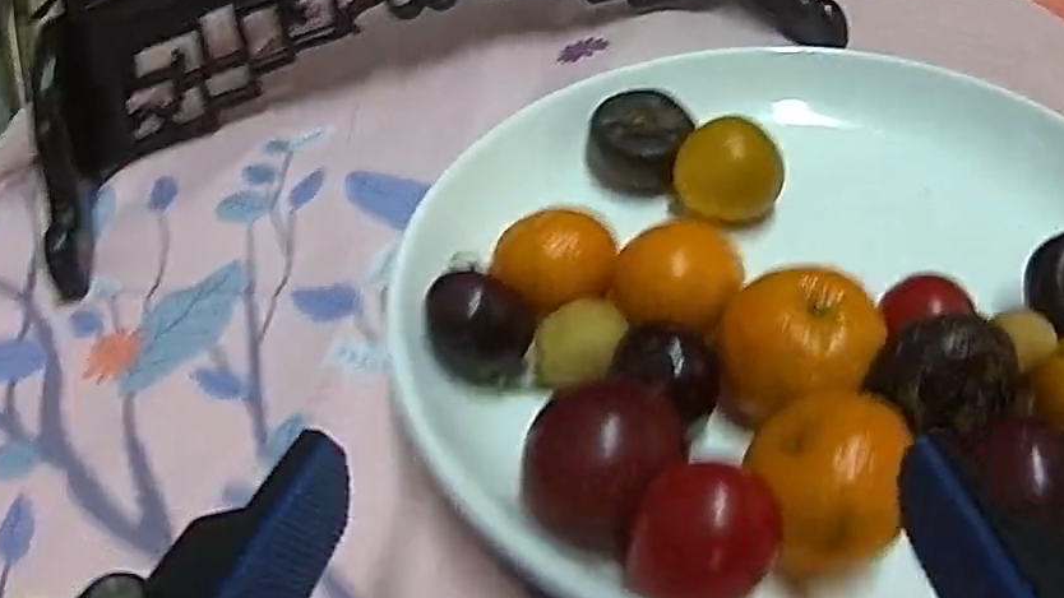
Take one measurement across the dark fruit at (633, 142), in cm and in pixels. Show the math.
Real size ≈ 4.1 cm
Opposite edges: (615, 191), (654, 90)
Size in the image = √((654 − 615)² + (191 − 90)²) = 108 px
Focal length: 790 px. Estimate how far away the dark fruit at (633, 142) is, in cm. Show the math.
Depth = focal length × real size ÷ size in the image = 790 × 4.1 ÷ 108 = 30.0 cm
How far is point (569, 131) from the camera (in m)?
0.290
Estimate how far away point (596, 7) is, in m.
0.421
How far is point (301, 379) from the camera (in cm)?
22.6
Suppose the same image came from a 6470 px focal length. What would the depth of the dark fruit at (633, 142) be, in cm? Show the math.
Depth = focal length × real size ÷ size in the image = 6470 × 4.1 ÷ 108 = 245.6 cm
